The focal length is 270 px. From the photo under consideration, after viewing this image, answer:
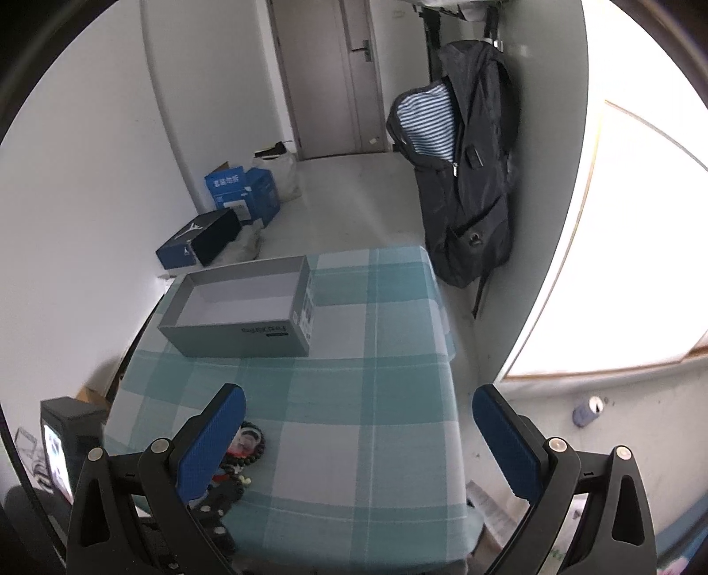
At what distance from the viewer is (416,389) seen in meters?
0.246

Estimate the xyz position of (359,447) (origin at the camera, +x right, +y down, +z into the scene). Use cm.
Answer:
(-0.2, 12.3, 21.6)

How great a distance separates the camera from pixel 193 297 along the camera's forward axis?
334 mm

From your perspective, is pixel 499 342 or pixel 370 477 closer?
pixel 370 477

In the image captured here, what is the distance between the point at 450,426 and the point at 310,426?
0.418 feet

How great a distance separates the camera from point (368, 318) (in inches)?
12.37

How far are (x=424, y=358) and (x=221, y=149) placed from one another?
1.728 m

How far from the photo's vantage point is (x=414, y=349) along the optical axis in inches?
10.87

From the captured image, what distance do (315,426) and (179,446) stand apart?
18.8 cm

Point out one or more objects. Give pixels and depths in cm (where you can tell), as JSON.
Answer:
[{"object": "shoebox", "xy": [199, 243], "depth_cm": 93.3}, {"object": "table", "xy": [389, 398], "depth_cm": 24.4}, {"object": "small screen", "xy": [57, 451]}, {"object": "grey box", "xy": [243, 309], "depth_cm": 34.7}, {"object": "dark backpack", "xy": [464, 177], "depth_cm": 38.6}]

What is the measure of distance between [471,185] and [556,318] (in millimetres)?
266

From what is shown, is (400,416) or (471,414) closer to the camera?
(400,416)

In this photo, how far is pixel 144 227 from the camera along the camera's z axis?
877mm

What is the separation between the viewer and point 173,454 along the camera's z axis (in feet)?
0.185

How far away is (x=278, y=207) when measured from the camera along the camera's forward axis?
1.524 metres

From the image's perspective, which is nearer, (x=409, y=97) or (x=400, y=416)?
(x=400, y=416)

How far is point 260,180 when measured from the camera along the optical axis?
51.02 inches

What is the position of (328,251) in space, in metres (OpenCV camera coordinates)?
(-0.143, -0.242, 1.176)
